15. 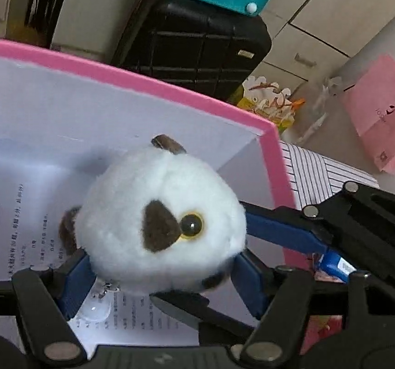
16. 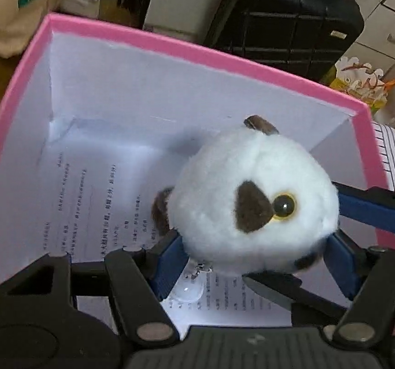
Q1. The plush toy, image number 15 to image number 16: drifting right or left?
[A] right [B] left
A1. [A]

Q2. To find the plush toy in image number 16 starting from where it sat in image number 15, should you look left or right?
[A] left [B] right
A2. [B]

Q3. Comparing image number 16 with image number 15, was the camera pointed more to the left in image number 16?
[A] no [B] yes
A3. [B]

